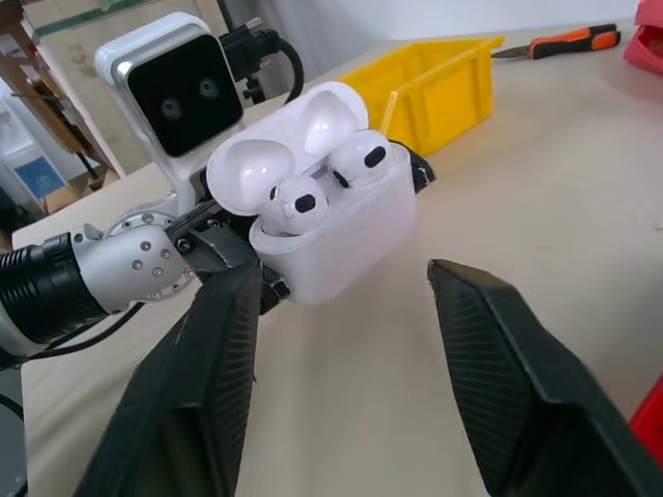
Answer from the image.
direct distance the spot at pixel (600, 48)–the white case at (329, 212) ... 56.6 centimeters
the white case at (329, 212) depth (from camera) ... 11.9 centimeters
the spot at pixel (365, 251) ↔ the spot at pixel (305, 396) distance ... 13.7 centimeters
farther item, the spot at pixel (301, 267) vs the spot at pixel (79, 246) ... The spot at pixel (79, 246)
the spot at pixel (79, 246) to the spot at pixel (240, 145) straight line ... 15.9 centimeters
the spot at pixel (600, 48) z-depth ... 50.7 centimeters
